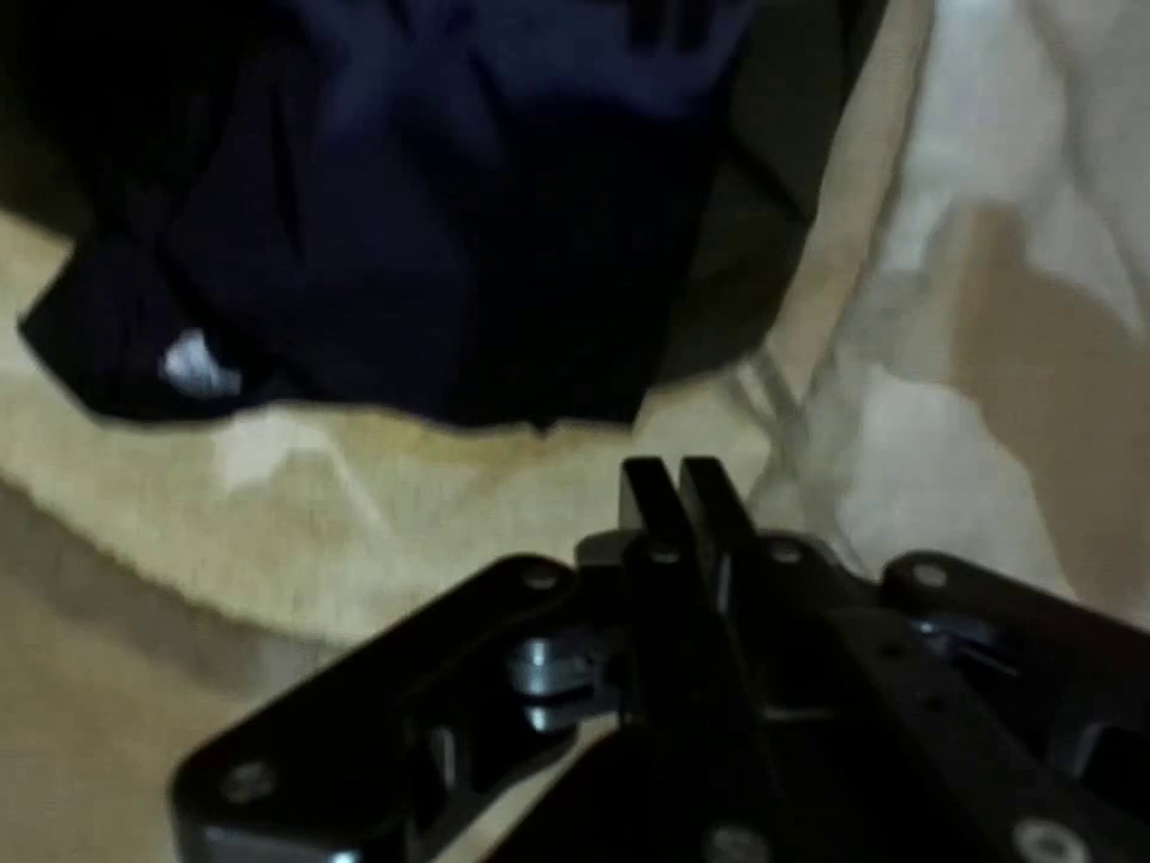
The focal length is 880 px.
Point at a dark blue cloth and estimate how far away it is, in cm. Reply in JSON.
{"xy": [422, 275], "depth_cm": 26.4}
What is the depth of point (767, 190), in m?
0.269
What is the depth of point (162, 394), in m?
0.290
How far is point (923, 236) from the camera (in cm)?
22.2
